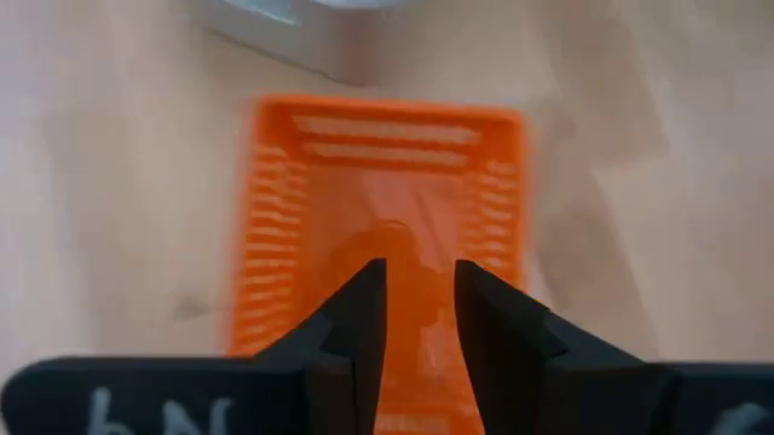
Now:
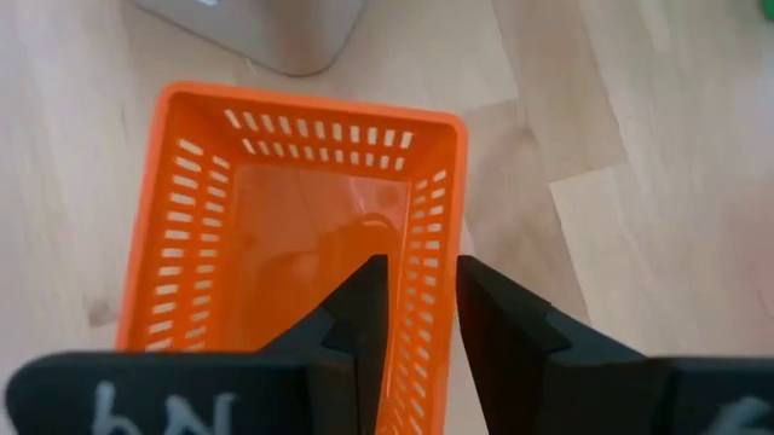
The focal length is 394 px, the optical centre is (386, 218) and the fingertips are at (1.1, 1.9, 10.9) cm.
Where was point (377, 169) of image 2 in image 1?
[436, 165]
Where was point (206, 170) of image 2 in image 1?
[289, 172]
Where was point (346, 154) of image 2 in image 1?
[409, 152]
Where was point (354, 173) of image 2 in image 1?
[414, 170]
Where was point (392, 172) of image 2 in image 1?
[450, 167]
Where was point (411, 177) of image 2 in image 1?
[469, 171]
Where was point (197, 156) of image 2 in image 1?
[285, 159]
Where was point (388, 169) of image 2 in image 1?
[447, 165]
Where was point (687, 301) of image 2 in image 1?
[737, 285]
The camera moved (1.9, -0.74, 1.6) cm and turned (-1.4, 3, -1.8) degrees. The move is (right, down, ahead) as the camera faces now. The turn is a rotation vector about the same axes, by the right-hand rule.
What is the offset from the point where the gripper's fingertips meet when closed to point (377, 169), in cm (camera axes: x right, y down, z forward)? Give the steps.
Same point in image 1: (436, 165)
Lens distortion: small
With the camera's turn undone = (436, 165) rotated by (1.4, -3, 1.8) degrees = (417, 157)
Shift in x = 417 − 377 = 40 px
Pixels from centre = 417 − 386 = 31 px
Depth = (focal length × move right − pixels from centre × move ahead) ÷ shift = (394 × 1.9 − 31 × 1.6) ÷ 40 = (748.6 − 49.6) ÷ 40 = 699 ÷ 40 = 17.5 cm
Right of the camera = (x − centre x) × depth ÷ focal length = (377 − 386) × 17.5 ÷ 394 = -0.4 cm
Down from the camera = (y − centre y) × depth ÷ focal length = (169 − 218) × 17.5 ÷ 394 = -2.2 cm
Offset = (right, down, depth) − fingertips = (-0.4, -2.2, 17.5) − (1.1, 1.9, 10.9) = (-1.5, -4.1, 6.6) cm
Would closing now pinch that exact spot? no
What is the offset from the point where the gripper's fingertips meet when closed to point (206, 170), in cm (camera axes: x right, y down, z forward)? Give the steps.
Same point in image 1: (289, 172)
Lens distortion: small
With the camera's turn undone = (289, 172) rotated by (1.4, -3, 1.8) degrees = (268, 158)
Shift in x = 268 − 206 = 62 px
Pixels from centre = 268 − 386 = -118 px
Depth = (focal length × move right − pixels from centre × move ahead) ÷ shift = (394 × 1.9 − (-118) × 1.6) ÷ 62 = (748.6 − (-188.8)) ÷ 62 = 937.4 ÷ 62 = 15.1 cm
Right of the camera = (x − centre x) × depth ÷ focal length = (206 − 386) × 15.1 ÷ 394 = -6.9 cm
Down from the camera = (y − centre y) × depth ÷ focal length = (170 − 218) × 15.1 ÷ 394 = -1.8 cm
Offset = (right, down, depth) − fingertips = (-6.9, -1.8, 15.1) − (1.1, 1.9, 10.9) = (-8.0, -3.7, 4.2) cm
Would closing now pinch that exact spot? no
